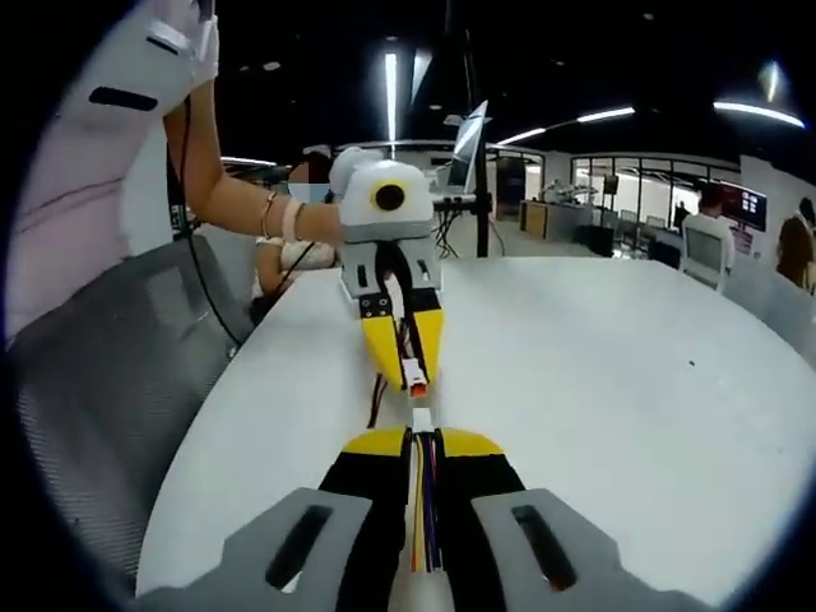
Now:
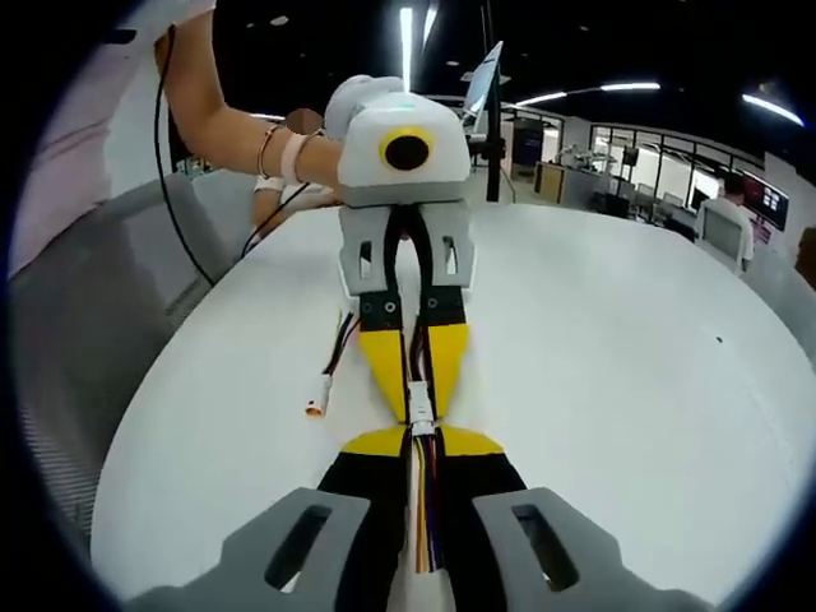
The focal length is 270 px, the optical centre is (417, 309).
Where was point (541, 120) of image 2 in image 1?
[522, 157]
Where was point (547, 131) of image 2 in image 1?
[529, 168]
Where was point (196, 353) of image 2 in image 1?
[239, 407]
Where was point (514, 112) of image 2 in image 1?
[496, 152]
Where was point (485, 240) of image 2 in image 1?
[478, 298]
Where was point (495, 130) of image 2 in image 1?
[482, 187]
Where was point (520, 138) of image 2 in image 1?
[503, 178]
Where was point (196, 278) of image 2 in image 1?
[222, 336]
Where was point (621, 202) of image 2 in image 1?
[605, 231]
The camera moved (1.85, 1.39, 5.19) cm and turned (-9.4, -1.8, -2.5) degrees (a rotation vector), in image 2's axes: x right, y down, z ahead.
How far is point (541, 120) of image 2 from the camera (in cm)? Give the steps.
In image 1: (522, 157)
Lens distortion: too large to triangulate
Depth by eye ~ 427.2 cm
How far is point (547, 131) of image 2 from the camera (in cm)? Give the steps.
In image 1: (529, 168)
Lens distortion: too large to triangulate
Depth by eye ~ 442.6 cm
